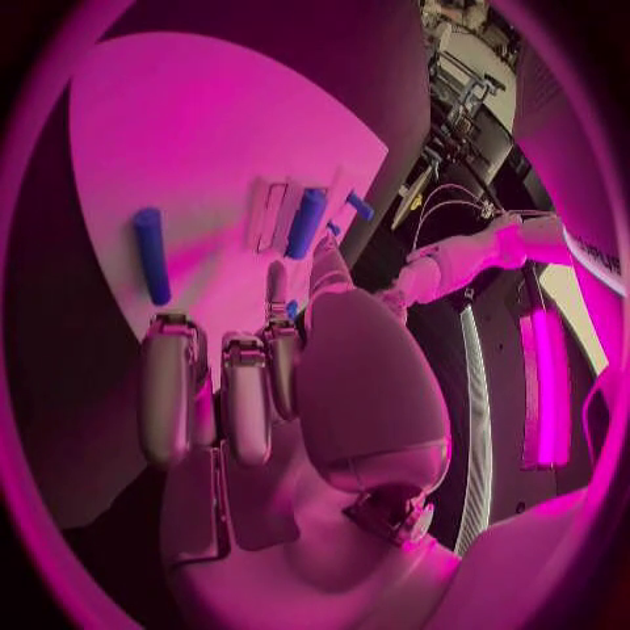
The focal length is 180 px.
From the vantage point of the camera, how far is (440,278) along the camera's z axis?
373 millimetres

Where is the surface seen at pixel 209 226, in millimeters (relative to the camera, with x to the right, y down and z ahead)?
(-73, -50, 107)

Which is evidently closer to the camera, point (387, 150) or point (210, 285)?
point (210, 285)

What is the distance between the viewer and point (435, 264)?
371 mm

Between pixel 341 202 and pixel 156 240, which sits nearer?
pixel 156 240

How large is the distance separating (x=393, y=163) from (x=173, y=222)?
437 mm

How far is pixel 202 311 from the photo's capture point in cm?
15.3

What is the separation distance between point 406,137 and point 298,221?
0.354 metres

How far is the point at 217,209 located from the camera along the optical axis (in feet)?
0.342

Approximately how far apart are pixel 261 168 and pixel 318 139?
63mm

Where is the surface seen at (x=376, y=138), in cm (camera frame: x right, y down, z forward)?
(9.5, -20.8, 20.2)

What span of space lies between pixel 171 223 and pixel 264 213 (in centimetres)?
7.0

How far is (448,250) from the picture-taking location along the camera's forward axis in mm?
363

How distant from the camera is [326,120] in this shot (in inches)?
4.80

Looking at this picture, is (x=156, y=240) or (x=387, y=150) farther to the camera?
(x=387, y=150)

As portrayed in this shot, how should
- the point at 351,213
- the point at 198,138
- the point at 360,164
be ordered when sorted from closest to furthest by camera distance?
the point at 198,138 < the point at 360,164 < the point at 351,213

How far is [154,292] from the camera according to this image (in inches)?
3.17

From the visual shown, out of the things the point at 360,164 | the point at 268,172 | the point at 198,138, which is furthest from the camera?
the point at 360,164

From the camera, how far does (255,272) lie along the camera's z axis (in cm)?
19.1

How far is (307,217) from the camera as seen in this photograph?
153mm

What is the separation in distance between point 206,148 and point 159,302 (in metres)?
0.078

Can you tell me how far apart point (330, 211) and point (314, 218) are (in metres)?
0.098

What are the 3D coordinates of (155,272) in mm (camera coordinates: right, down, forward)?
(-87, -18, 74)
